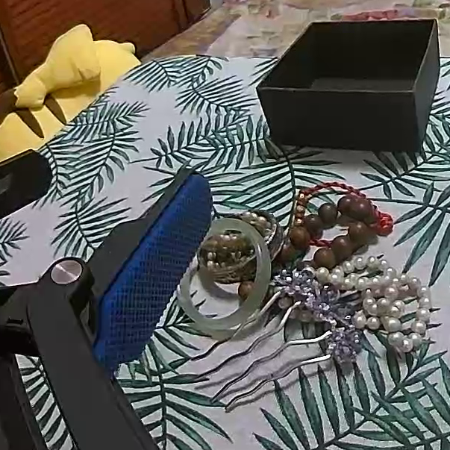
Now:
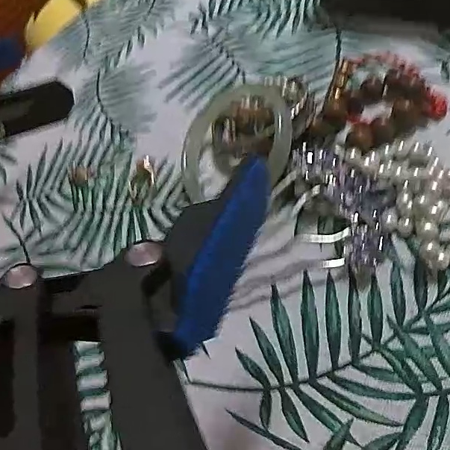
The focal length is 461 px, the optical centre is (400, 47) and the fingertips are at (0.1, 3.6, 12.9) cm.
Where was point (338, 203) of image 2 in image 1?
[317, 311]
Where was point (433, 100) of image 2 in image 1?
[380, 218]
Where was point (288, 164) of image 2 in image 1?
[271, 284]
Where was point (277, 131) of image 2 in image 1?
[258, 260]
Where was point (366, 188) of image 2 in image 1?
[337, 297]
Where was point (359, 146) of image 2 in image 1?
[325, 264]
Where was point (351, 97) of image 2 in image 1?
[311, 222]
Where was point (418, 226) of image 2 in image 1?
[384, 322]
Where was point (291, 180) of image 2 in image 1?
[275, 297]
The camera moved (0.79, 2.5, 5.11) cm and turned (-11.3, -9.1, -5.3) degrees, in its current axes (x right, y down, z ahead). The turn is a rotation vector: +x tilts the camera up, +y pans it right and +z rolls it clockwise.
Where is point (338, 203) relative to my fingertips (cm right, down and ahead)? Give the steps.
Same point in image 1: (317, 311)
Lens distortion: too large to triangulate
Estimated depth ~ 18.6 cm
Right of the camera ~ -2.6 cm
Down from the camera ~ 6.6 cm
From the fingertips = (right, down, depth) - fingertips = (-2.6, 6.6, 18.6) - (0.1, 3.6, 12.9) = (-2.7, 3.0, 5.7) cm
Is that point where the fingertips would close? no
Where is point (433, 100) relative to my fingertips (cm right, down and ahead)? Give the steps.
Same point in image 1: (380, 218)
Lens distortion: too large to triangulate
Estimated depth ~ 24.0 cm
Right of the camera = (x - centre x) * depth / focal length = (433 - 400) * 24.0 / 461 = 1.7 cm
Down from the camera = (y - centre y) * depth / focal length = (100 - 47) * 24.0 / 461 = 2.8 cm
From the fingertips = (right, down, depth) - fingertips = (1.7, 2.8, 24.0) - (0.1, 3.6, 12.9) = (1.6, -0.8, 11.1) cm
Is that point where the fingertips would close? no
